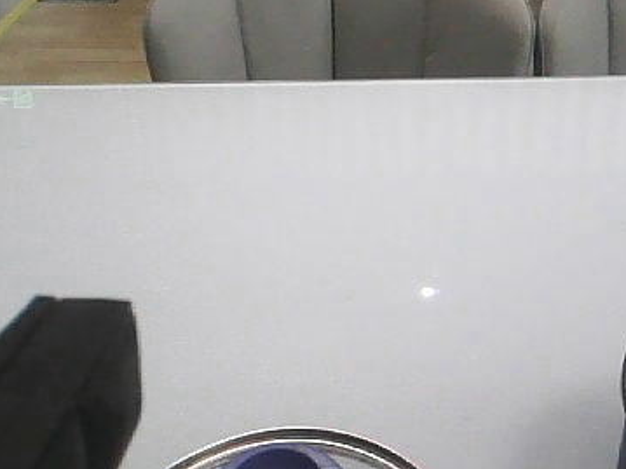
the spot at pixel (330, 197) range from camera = 0.688 meters.
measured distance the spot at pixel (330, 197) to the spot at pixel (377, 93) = 0.218 meters.
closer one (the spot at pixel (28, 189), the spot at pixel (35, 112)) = The spot at pixel (28, 189).
